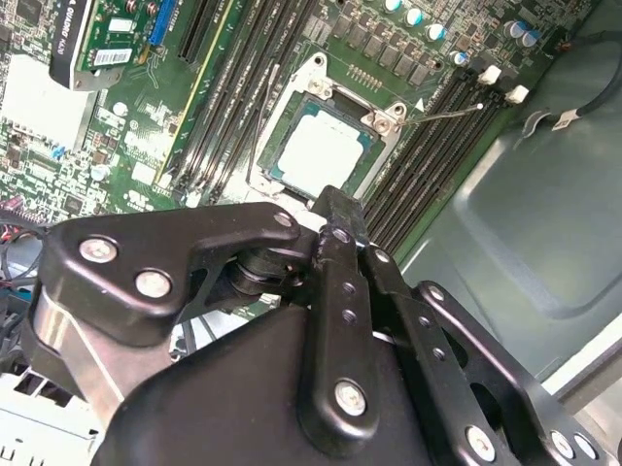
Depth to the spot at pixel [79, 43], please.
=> Roughly 0.158 meters from the viewpoint.
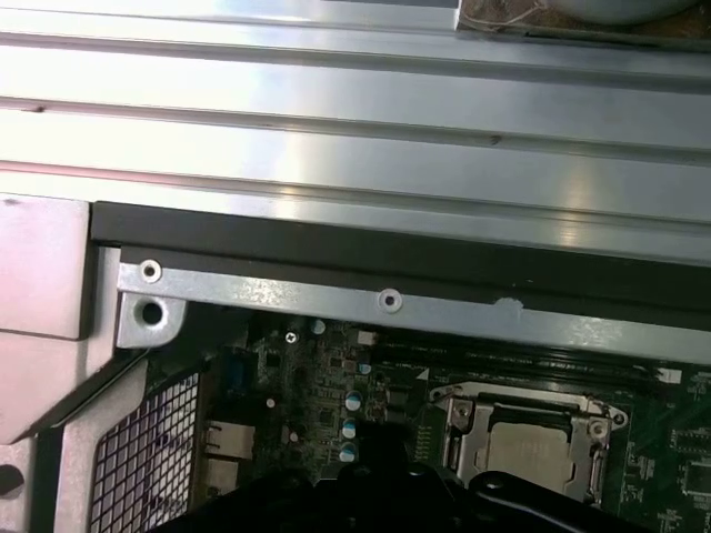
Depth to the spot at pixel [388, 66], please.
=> Roughly 0.260 meters from the viewpoint.
